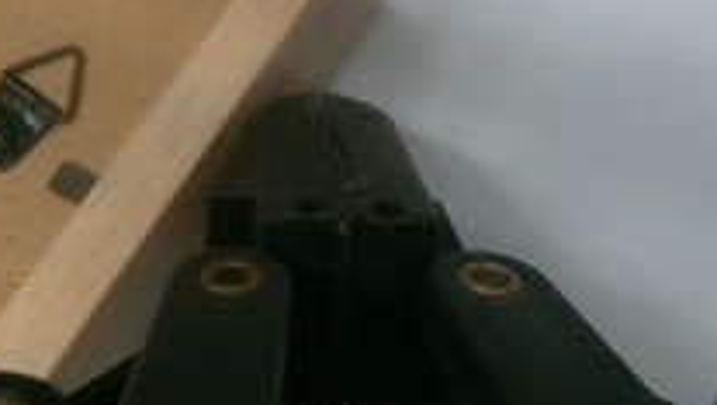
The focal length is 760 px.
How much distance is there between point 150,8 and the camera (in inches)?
5.56

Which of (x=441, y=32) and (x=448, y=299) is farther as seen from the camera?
(x=441, y=32)

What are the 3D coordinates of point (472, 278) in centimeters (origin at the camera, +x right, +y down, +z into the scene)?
(1.1, 0.7, 7.6)

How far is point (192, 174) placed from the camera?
0.106 meters

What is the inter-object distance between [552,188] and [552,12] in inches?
1.67

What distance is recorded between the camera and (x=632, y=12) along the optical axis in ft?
0.578

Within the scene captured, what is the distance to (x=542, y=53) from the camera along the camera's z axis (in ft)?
0.567

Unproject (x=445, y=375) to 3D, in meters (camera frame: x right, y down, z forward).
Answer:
(0.007, 0.015, 0.070)

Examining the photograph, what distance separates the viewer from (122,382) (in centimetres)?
6.8

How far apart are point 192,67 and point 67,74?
3.4 centimetres

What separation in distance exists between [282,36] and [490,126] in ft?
0.211

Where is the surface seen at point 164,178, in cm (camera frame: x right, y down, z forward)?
(-2.7, -0.3, 10.4)

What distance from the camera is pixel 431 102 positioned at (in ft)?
0.554

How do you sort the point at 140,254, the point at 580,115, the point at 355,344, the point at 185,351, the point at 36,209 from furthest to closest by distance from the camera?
the point at 580,115, the point at 36,209, the point at 140,254, the point at 355,344, the point at 185,351

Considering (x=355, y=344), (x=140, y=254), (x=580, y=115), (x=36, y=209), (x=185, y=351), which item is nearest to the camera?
(x=185, y=351)

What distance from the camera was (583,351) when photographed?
0.217 ft

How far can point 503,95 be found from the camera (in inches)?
6.68

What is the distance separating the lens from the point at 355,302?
8.0 cm

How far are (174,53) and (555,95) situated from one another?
0.274ft

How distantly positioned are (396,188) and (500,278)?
15 mm

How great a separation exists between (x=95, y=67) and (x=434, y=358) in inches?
3.57

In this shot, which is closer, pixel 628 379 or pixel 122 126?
pixel 628 379

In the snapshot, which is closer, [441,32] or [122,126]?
[122,126]
